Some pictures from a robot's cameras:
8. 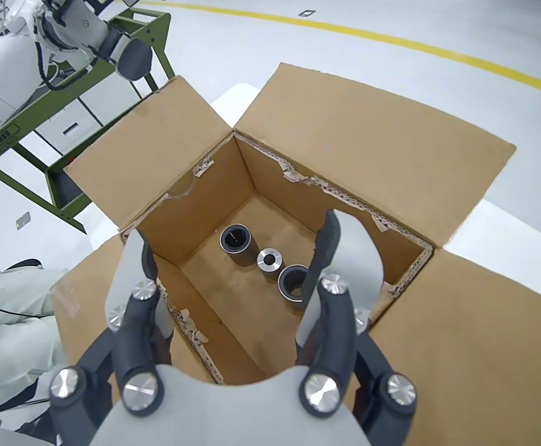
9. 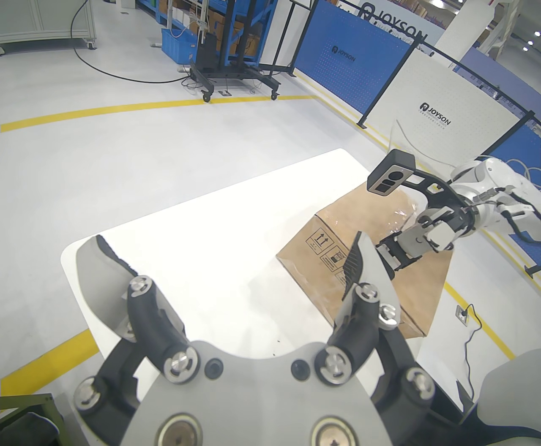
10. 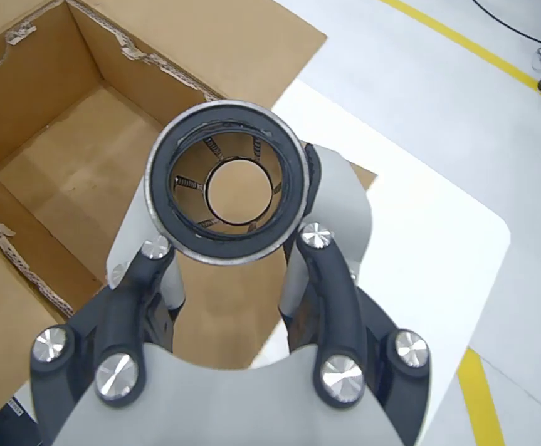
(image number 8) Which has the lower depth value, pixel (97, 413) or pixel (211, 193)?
Pixel (97, 413).
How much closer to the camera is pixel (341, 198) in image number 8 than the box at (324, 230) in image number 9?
0.048 metres.
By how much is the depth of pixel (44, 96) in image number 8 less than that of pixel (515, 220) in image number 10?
0.640 metres.
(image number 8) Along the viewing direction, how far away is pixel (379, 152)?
0.269 metres.
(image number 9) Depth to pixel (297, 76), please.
3.322 metres.
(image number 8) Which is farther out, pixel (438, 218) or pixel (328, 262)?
Pixel (438, 218).
